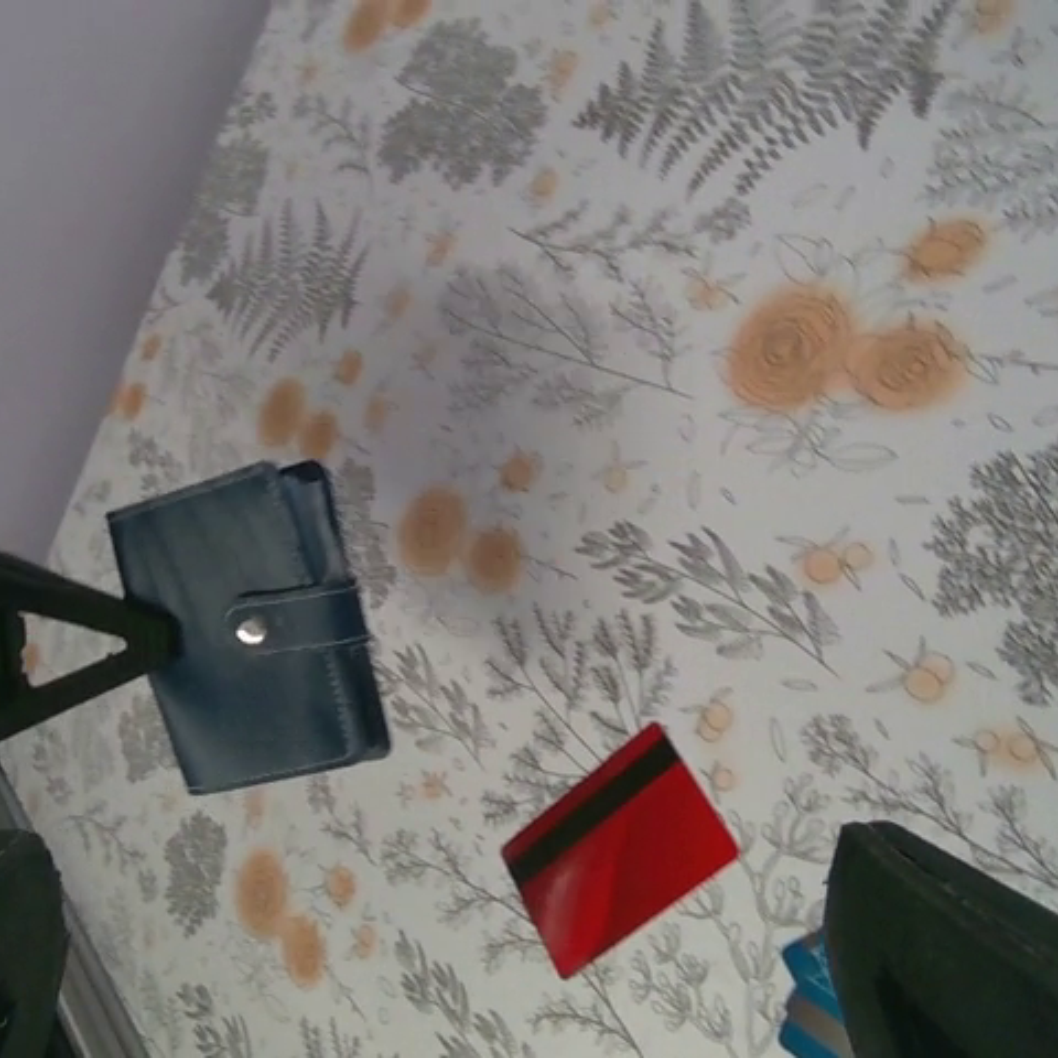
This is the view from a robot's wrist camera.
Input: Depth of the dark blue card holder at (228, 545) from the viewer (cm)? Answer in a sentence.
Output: Along the camera's viewing axis, the dark blue card holder at (228, 545) is 31.2 centimeters out.
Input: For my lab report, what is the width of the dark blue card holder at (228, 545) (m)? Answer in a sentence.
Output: The real width of the dark blue card holder at (228, 545) is roughly 0.063 meters.
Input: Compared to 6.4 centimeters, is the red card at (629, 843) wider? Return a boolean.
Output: False
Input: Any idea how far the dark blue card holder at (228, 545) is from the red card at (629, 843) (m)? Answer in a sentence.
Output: Between the dark blue card holder at (228, 545) and the red card at (629, 843), the distance is 0.172 meters.
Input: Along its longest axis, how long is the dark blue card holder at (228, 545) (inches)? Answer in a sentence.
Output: Tip to tip, the dark blue card holder at (228, 545) measures about 4.0 inches.
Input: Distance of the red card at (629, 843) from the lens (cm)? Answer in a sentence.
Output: The red card at (629, 843) lies at roughly 33.0 centimeters from the camera.
